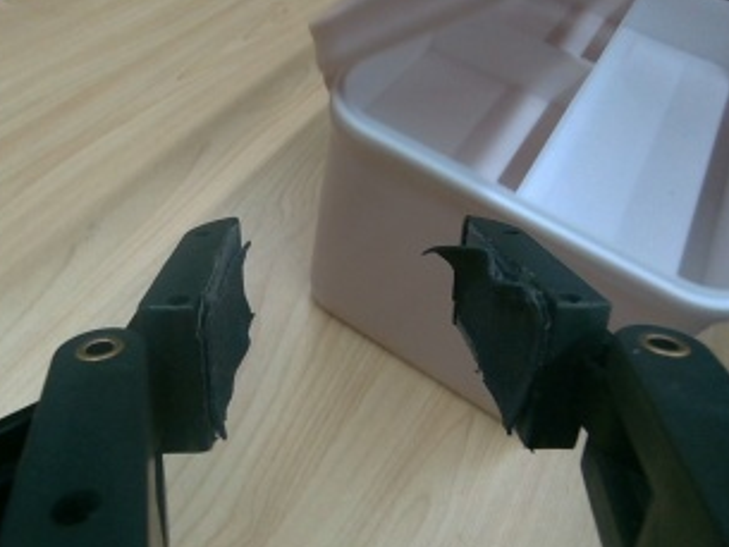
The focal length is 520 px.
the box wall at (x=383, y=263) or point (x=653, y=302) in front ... point (x=653, y=302)
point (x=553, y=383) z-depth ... 85mm
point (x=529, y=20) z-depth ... 304mm
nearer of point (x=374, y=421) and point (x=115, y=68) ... point (x=374, y=421)
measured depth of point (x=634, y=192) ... 229mm
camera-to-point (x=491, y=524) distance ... 239mm
